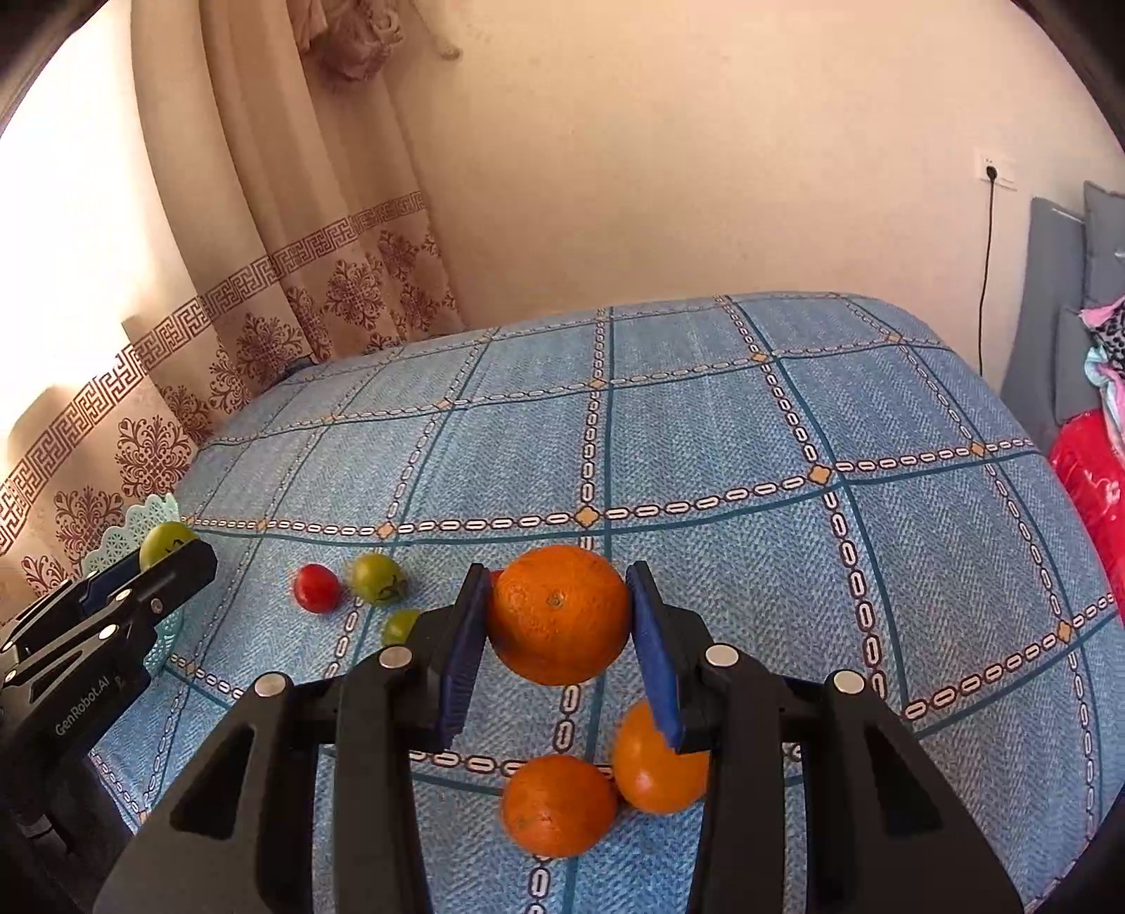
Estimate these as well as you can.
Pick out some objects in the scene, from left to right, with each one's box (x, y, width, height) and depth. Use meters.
1. red tomato: [292, 564, 50, 50], 0.210 m
2. green fruit: [349, 553, 59, 53], 0.204 m
3. green fruit: [382, 609, 39, 37], 0.175 m

